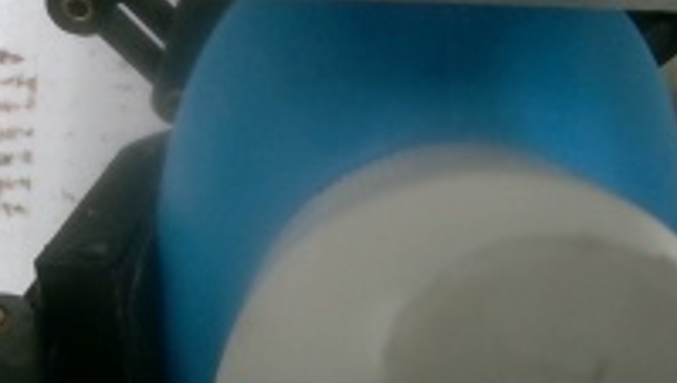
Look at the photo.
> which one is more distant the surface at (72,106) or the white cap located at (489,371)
the surface at (72,106)
